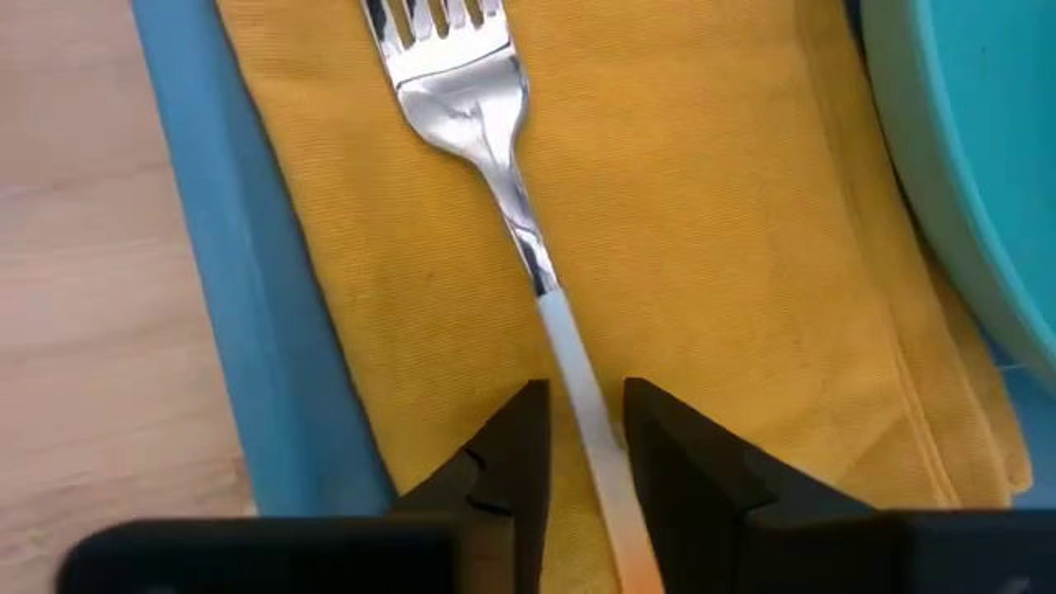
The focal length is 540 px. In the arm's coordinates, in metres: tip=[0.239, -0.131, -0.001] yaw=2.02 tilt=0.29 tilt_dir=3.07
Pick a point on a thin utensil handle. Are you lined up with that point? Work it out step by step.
Thin utensil handle: at (606, 456)
Going straight down, the gripper lands at: (581, 395)
Error right in the image ≈ 0.003 m
Error up in the image ≈ -0.009 m
Image right, in the arm's axes = (cos(yaw), sin(yaw)) = (cos(2.02), sin(2.02)) = (-0.434, 0.901)
Image up, in the arm's axes = (-sin(yaw), cos(yaw)) = (-0.901, -0.434)
Move = error right × image right + error up × image up = 0.003 × (-0.434, 0.901) + (-0.009) × (-0.901, -0.434) = (0.007, 0.007) m
Goal = tip + move = (0.239, -0.131) + (0.007, 0.007) = (0.246, -0.124) m
Distance to move = √(0.007² + 0.007²) = 0.010 m
Lined up (within 0.02 m)? 0.010 < 0.02, so yes
